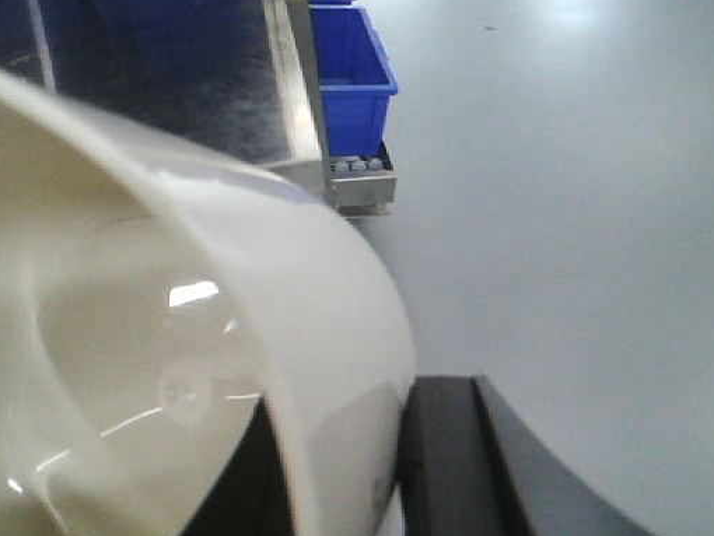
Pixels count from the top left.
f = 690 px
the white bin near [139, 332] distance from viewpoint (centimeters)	16.8
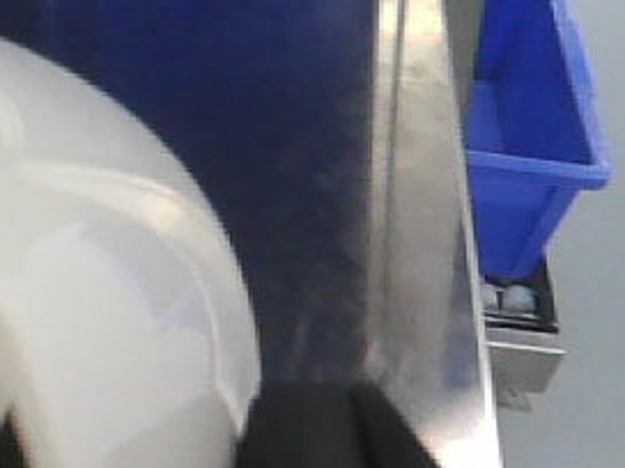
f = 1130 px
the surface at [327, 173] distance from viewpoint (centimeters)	40.8
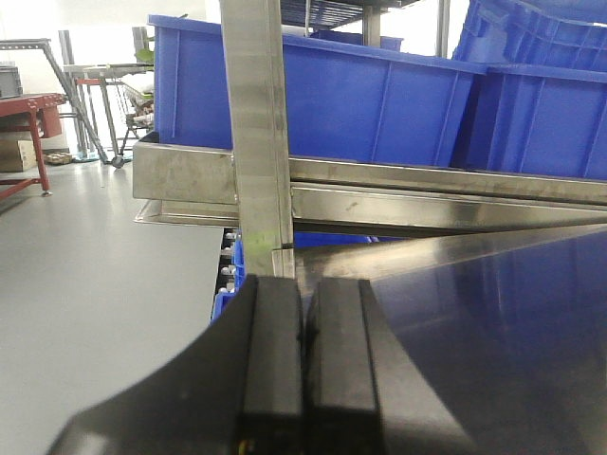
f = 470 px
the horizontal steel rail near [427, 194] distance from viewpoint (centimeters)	61.1
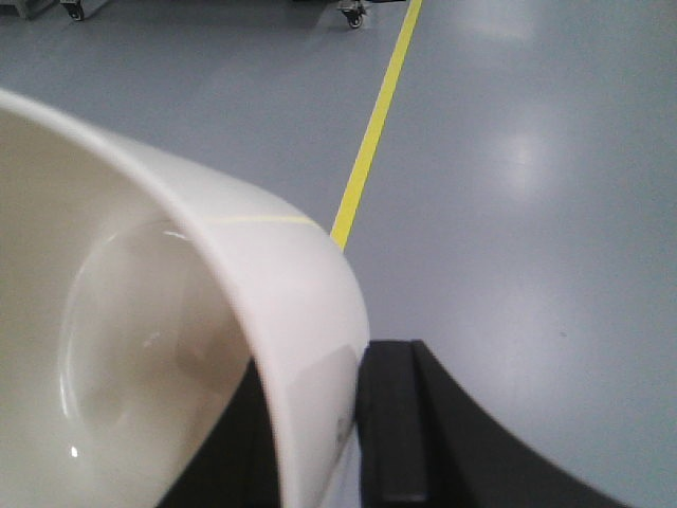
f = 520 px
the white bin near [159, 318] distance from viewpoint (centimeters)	17.3
